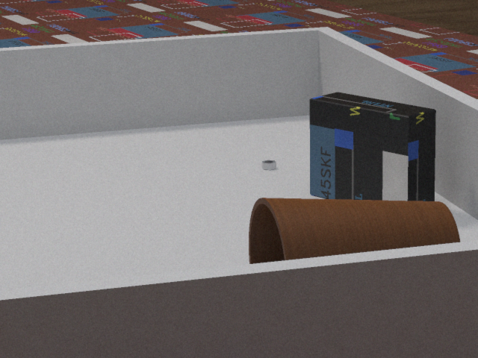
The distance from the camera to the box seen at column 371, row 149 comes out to 100.6 cm.
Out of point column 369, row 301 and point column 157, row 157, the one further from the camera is point column 157, row 157.
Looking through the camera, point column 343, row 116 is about 101.8 cm away.
